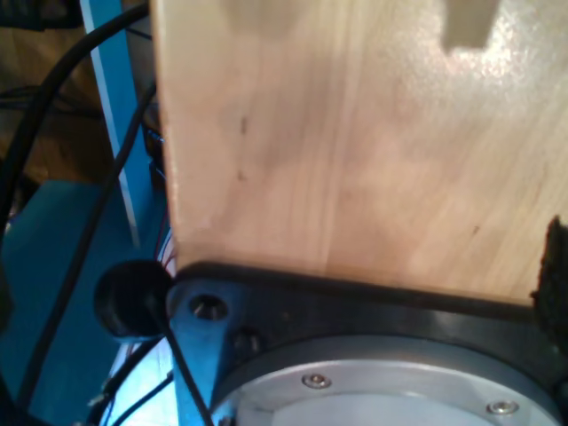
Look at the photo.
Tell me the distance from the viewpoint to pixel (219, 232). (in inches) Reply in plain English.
Roughly 5.8 inches.
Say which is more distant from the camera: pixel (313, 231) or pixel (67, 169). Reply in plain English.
Probably pixel (67, 169).
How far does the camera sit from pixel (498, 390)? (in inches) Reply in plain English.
It's about 6.0 inches away.
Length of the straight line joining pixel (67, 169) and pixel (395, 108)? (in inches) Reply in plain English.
48.9 inches
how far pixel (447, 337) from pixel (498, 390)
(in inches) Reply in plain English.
Somewhere around 0.8 inches.
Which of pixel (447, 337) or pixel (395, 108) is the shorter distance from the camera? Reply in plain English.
Pixel (395, 108), by the look of it.
